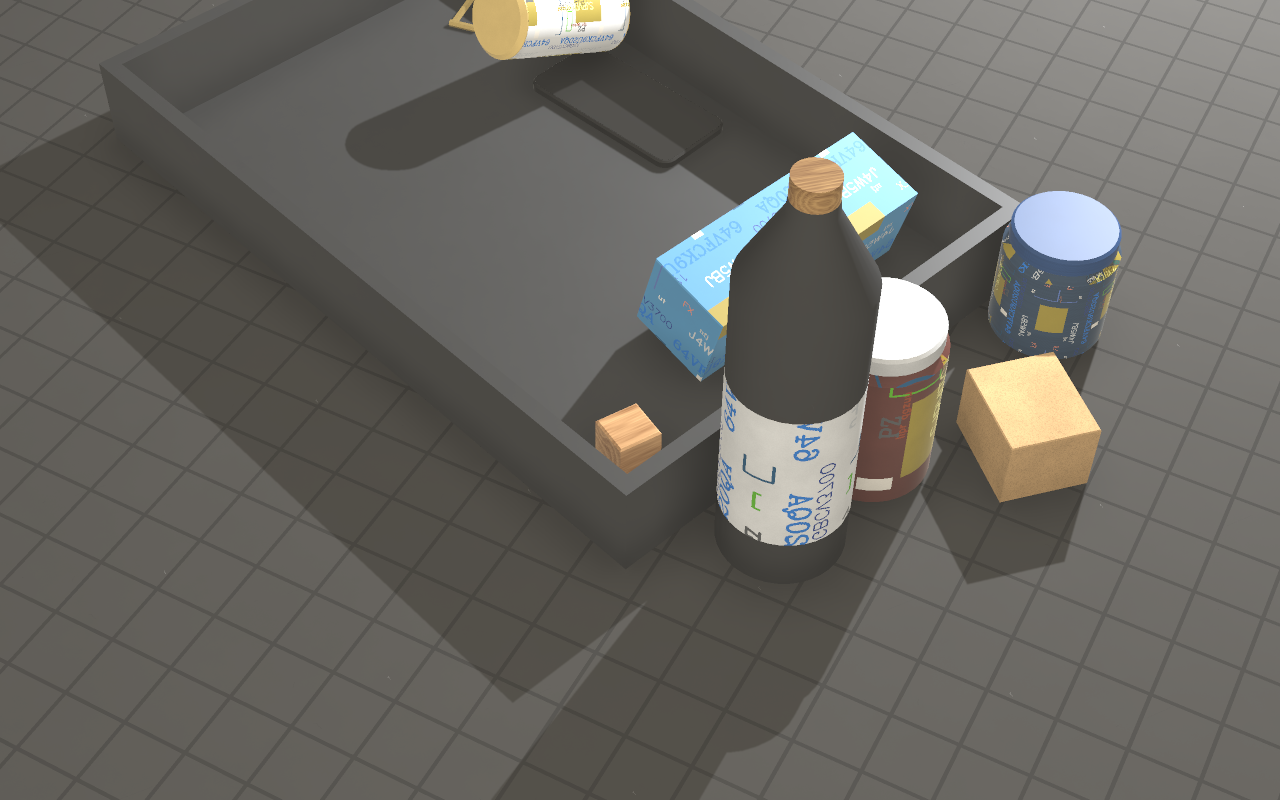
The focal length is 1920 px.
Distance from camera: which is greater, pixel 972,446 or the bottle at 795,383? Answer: pixel 972,446
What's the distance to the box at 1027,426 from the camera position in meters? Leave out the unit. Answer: 1.27
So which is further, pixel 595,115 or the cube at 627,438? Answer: pixel 595,115
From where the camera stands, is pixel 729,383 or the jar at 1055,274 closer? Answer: pixel 729,383
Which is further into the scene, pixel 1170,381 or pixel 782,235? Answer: pixel 1170,381
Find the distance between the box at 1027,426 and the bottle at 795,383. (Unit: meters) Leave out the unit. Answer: 0.23
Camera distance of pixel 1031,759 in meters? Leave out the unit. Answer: 1.16
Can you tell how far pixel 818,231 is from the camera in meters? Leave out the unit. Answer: 1.06
